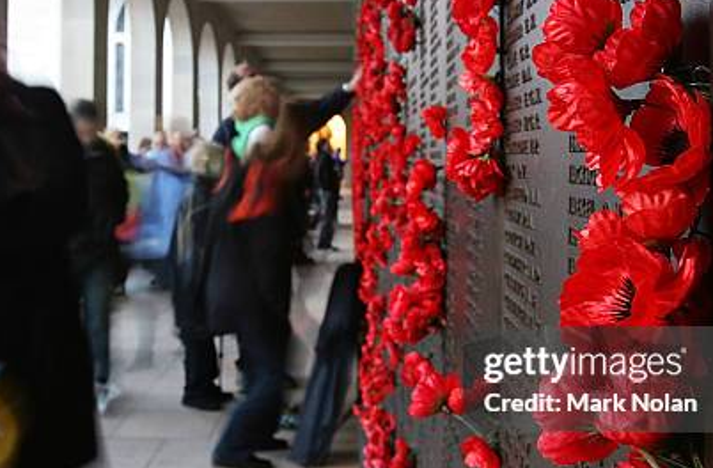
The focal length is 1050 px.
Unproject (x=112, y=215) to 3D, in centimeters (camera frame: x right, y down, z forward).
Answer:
(-139, -11, 600)

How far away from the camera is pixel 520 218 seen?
1.62 meters

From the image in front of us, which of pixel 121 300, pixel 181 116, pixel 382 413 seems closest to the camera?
pixel 382 413

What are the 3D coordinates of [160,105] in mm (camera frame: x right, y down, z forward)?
(-2910, -1908, 15649)

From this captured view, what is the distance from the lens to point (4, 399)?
2.24m

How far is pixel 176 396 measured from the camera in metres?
6.81

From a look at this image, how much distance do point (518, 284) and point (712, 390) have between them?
2.54 feet

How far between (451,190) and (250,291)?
2.53 meters

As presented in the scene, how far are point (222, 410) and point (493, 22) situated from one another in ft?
16.4

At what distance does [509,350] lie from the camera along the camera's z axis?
1639 mm

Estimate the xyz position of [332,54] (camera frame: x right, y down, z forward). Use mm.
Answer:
(-651, -4905, 28719)

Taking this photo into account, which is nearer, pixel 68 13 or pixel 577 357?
pixel 577 357

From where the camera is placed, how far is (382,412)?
385 cm

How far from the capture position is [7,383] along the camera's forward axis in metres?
2.26

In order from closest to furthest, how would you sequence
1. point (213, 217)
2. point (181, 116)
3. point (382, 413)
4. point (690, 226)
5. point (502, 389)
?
point (690, 226)
point (502, 389)
point (382, 413)
point (213, 217)
point (181, 116)

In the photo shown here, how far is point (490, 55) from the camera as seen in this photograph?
167 centimetres

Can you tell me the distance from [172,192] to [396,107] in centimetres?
383

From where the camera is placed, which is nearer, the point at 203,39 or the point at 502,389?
the point at 502,389

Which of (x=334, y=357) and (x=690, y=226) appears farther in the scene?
(x=334, y=357)

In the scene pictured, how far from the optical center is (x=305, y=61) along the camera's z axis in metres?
30.8

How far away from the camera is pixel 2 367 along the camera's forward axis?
2.26 metres

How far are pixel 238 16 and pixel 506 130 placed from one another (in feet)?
70.9

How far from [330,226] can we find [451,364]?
15.2 metres
